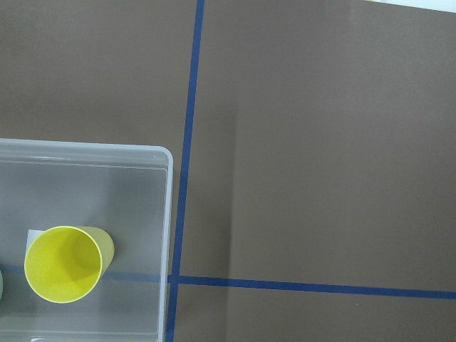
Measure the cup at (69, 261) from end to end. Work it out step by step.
Real span ≈ 8.6 cm
Edges: (69, 226), (69, 302)
Span in pixels = 302 - 226 = 76 px
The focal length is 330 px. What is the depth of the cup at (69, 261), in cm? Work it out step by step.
Distance = focal length · real span / span in pixels = 330 · 8.6 / 76 = 37.3 cm
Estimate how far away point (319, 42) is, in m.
0.458
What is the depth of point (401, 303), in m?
0.441
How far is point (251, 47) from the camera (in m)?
0.450
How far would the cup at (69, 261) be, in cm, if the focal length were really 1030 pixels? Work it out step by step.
Distance = focal length · real span / span in pixels = 1030 · 8.6 / 76 = 116.6 cm
